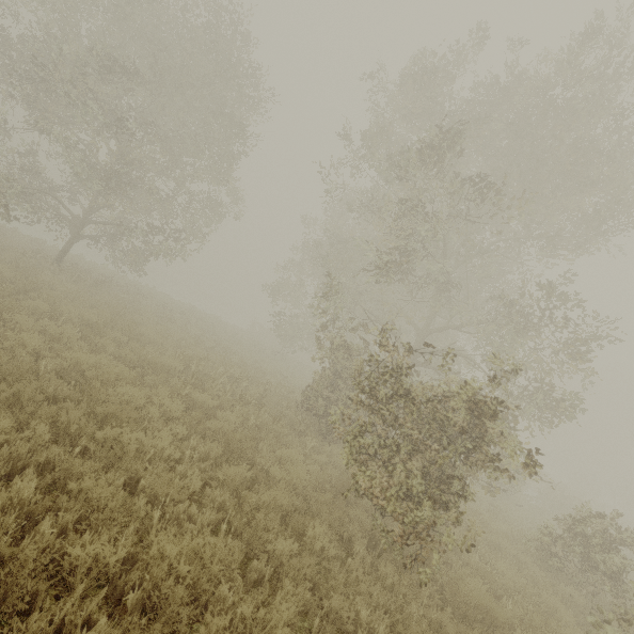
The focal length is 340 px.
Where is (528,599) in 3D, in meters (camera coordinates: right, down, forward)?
(4.25, 5.66, 6.72)

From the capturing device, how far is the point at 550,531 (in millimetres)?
9200

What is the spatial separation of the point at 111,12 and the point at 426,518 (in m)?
23.3

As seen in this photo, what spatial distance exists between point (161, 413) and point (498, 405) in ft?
20.7

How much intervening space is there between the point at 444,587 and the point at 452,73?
1800 centimetres

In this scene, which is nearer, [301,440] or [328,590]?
[328,590]

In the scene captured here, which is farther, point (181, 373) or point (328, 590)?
point (181, 373)

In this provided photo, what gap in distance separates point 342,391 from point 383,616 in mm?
8055

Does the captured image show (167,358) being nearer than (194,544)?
No

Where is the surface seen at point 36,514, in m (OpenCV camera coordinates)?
(-2.92, 2.07, 3.62)

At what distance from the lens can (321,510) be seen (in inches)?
247

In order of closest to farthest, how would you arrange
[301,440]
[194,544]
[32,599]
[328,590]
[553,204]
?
[32,599] → [194,544] → [328,590] → [301,440] → [553,204]

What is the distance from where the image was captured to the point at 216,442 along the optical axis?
658 centimetres

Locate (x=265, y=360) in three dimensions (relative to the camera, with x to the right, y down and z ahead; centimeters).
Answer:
(-310, 262, 2060)

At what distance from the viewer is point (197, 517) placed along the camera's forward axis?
15.6ft

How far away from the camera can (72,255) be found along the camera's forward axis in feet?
80.1

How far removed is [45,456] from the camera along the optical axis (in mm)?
4435

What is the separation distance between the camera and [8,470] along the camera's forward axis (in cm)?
400

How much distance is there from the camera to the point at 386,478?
18.8ft

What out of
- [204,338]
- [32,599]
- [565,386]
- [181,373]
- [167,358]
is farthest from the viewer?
[565,386]

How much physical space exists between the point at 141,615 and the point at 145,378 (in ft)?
20.5

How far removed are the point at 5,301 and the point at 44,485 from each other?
7033 millimetres
